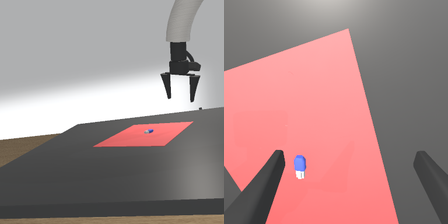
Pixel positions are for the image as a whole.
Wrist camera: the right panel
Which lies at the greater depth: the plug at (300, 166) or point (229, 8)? The plug at (300, 166).
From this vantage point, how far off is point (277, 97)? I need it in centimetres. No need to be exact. 22 cm.
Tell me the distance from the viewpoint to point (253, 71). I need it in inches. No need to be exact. 8 in.
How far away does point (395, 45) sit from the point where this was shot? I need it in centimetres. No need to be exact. 18 cm.
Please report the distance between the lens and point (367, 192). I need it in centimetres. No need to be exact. 26 cm.
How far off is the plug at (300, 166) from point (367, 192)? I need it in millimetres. 109 mm.
